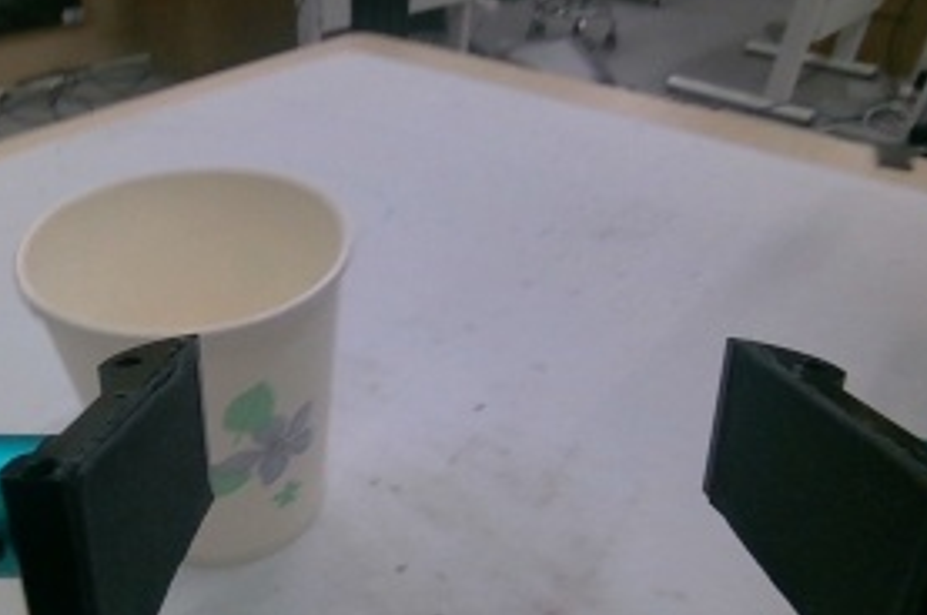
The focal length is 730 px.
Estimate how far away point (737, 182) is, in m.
0.391
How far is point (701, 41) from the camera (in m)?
2.967
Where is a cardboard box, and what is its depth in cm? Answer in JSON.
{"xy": [219, 15], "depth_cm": 222.8}
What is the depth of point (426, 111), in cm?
46.1
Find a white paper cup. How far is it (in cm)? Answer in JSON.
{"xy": [195, 252], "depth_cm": 18.5}
